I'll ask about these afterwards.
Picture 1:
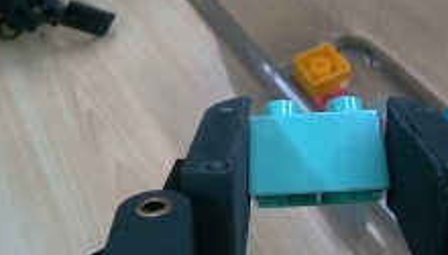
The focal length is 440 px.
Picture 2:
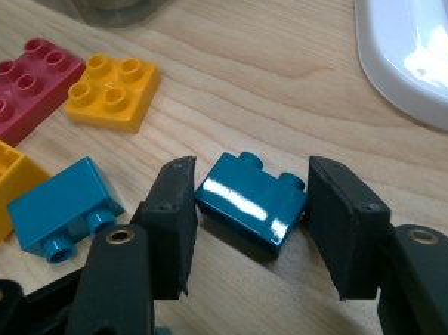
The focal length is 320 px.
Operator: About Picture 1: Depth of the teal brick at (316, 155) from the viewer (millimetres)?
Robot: 94 millimeters.
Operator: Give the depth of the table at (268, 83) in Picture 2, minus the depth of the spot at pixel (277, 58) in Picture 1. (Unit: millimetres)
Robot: -210 millimeters.
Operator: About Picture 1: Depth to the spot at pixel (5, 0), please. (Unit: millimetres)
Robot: 349 millimeters.
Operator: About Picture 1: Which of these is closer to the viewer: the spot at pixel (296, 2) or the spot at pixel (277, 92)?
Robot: The spot at pixel (277, 92).
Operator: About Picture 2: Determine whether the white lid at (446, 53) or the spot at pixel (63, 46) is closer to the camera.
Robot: The white lid at (446, 53).
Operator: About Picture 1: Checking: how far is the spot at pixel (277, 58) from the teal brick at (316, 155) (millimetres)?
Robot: 263 millimeters.
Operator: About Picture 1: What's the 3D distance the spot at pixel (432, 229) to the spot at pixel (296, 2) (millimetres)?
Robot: 274 millimeters.
